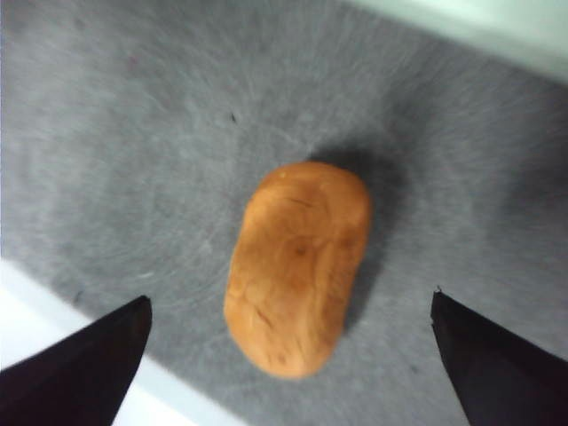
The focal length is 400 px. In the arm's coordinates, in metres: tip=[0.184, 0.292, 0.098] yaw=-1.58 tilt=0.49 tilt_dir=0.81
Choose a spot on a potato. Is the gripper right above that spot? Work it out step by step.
Potato: at (297, 267)
Going straight down, the gripper lands at: (314, 292)
Error right in the picture: about -0.006 m
Error up in the picture: about 0.008 m
Picture right, in the arm's axes = (cos(yaw), sin(yaw)) = (cos(-1.58), sin(-1.58)) = (-0.009, -1.000)
Picture up, in the arm's axes = (-sin(yaw), cos(yaw)) = (1.000, -0.009)
Move = error right * picture right + error up * picture up = -0.006 * (-0.009, -1.000) + 0.008 * (1.000, -0.009) = (0.008, 0.006) m
Target = tip + move = (0.184, 0.292) + (0.008, 0.006) = (0.192, 0.298) m
Distance to move = sqrt(0.008^2 + 0.006^2) = 0.010 m
Lined up (within 0.02 m)? 0.010 < 0.02, so yes
